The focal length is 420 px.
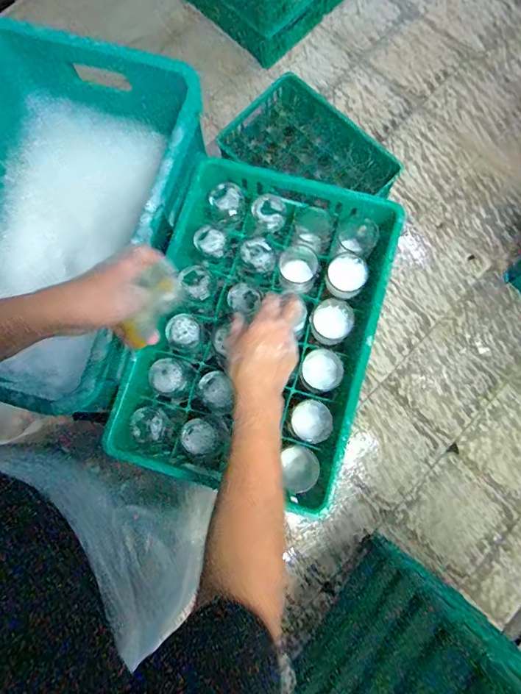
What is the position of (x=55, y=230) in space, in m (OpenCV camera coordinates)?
(-0.381, -0.217, 0.786)

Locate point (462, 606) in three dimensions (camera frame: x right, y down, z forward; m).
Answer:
(0.403, 0.518, 0.843)

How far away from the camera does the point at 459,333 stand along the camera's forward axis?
141.8 centimetres

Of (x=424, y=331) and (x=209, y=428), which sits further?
(x=424, y=331)

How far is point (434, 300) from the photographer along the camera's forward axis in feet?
4.816

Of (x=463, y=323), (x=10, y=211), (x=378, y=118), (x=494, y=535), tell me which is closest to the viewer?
(x=10, y=211)

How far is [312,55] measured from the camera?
5.534 feet

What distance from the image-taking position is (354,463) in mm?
1344

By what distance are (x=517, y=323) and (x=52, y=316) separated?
149.1 cm

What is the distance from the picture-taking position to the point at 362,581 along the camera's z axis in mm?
1156

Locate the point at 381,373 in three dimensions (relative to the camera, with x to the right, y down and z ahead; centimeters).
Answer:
(40.2, 8.7, 140.4)

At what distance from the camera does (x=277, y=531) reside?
0.421m

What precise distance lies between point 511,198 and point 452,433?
0.961 m

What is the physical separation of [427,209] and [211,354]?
124.2 cm

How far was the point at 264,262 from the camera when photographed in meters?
0.655

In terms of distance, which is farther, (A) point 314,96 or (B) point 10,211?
(A) point 314,96

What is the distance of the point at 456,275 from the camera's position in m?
1.484

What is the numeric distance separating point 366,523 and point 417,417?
1.216 ft

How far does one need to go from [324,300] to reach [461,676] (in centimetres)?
63.8

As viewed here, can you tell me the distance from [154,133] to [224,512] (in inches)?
25.07

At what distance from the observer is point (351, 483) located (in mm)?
1328

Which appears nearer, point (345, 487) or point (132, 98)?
point (132, 98)

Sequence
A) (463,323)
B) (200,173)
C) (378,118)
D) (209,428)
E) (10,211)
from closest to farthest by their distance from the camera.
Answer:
(209,428) → (200,173) → (10,211) → (463,323) → (378,118)
